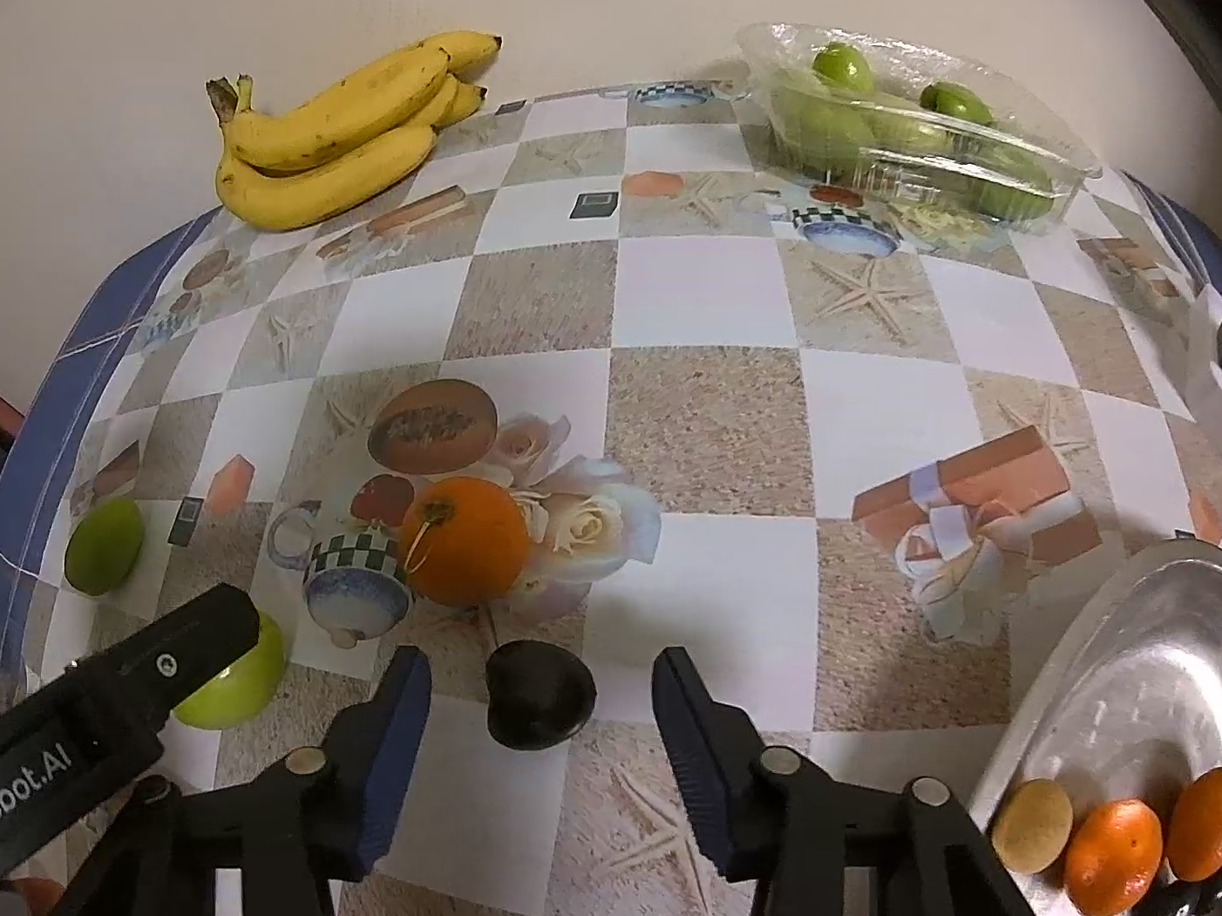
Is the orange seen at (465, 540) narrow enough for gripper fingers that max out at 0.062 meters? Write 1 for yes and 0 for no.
1

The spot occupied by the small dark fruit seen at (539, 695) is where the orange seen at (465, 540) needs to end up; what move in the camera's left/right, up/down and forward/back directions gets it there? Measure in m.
0.019 meters right; 0.038 meters down; 0.012 meters back

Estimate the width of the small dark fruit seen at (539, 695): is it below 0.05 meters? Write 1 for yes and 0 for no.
1

